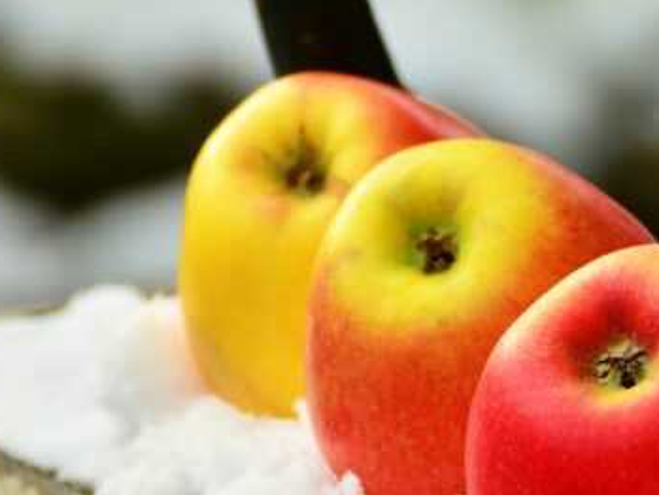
**At what distance from the camera does the yellow apple seen at (435, 299) appear, in centimetres? Return JSON.**
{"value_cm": 60.1}

**i need the depth for point (576, 223)
Give it in centimetres. Return JSON.**
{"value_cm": 60.6}

**Now find how far the yellow apple seen at (435, 299) is from point (595, 348). Give it in centimetres. Return JSON.**
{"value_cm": 4.6}

**Point (346, 55) is how far from the camera, in centimetres? Return JSON.**
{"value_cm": 73.3}

**From where the camera sits, does point (23, 465) lie nearer than point (595, 348)? Return JSON.**
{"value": false}

**distance from point (346, 55) to point (23, 465), in centimetres? Return JSON.**
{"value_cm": 12.8}

